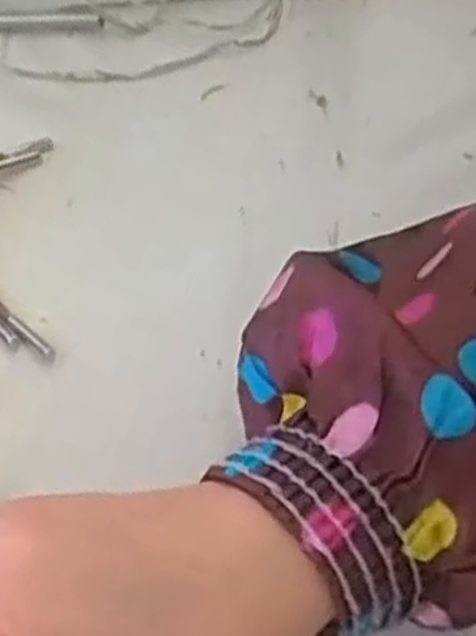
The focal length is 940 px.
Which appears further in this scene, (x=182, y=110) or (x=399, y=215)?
(x=182, y=110)

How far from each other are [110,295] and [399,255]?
0.375ft

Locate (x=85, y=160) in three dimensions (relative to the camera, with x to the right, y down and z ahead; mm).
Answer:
(-69, -71, 419)

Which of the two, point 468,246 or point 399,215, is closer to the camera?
point 468,246

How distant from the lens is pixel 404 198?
16.06 inches

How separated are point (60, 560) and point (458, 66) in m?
0.321

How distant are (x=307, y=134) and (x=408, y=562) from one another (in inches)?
9.43

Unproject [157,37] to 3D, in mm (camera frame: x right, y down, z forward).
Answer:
(-41, -144, 470)

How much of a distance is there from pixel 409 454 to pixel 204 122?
239mm

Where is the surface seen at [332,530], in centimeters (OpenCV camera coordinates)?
(2.2, 5.0, 23.5)

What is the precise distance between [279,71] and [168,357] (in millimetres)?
170

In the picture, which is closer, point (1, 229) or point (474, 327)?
point (474, 327)

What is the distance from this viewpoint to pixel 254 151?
42.7 centimetres

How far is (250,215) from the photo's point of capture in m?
0.404

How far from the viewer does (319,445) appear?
248 millimetres

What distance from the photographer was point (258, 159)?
422 millimetres

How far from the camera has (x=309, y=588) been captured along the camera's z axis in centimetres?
23.1

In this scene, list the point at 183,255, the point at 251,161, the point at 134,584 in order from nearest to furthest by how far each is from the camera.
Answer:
the point at 134,584 → the point at 183,255 → the point at 251,161

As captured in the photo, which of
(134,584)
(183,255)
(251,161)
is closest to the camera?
(134,584)

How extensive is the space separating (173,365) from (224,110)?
5.57 inches

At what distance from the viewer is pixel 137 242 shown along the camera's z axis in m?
0.390

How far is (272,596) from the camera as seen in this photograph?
0.228 m

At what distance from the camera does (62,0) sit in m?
0.468
